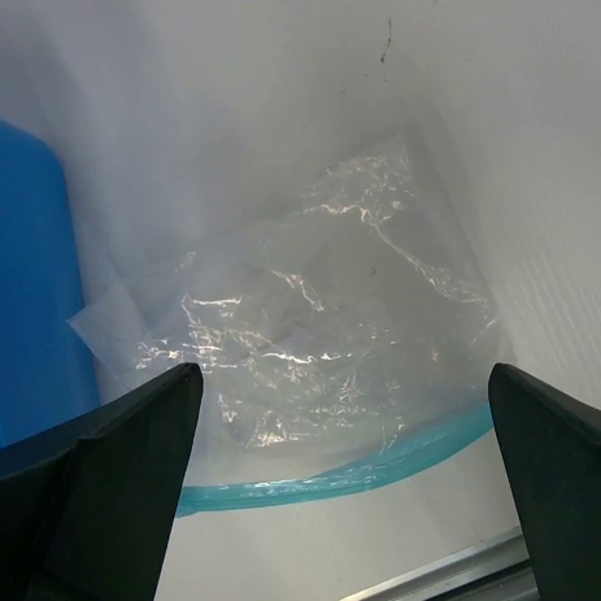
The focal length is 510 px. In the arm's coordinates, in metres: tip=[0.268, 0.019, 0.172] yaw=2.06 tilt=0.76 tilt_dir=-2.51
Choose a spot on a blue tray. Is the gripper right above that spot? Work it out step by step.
Blue tray: at (4, 288)
Going straight down, the gripper lands at: (381, 310)
Gap right in the image ≈ -0.166 m
Gap up in the image ≈ 0.022 m
Image right, in the arm's axes = (cos(yaw), sin(yaw)) = (cos(2.06), sin(2.06)) = (-0.470, 0.883)
Image up, in the arm's axes = (-sin(yaw), cos(yaw)) = (-0.883, -0.470)
Move = gap right × image right + gap up × image up = -0.166 × (-0.470, 0.883) + 0.022 × (-0.883, -0.470) = (0.059, -0.157) m
New position = tip + move = (0.268, 0.019) + (0.059, -0.157) = (0.327, -0.138) m
Distance to move = √(0.059² + (-0.157)²) = 0.168 m
Lined up (within 0.02 m)? 0.168 ≥ 0.02, so no
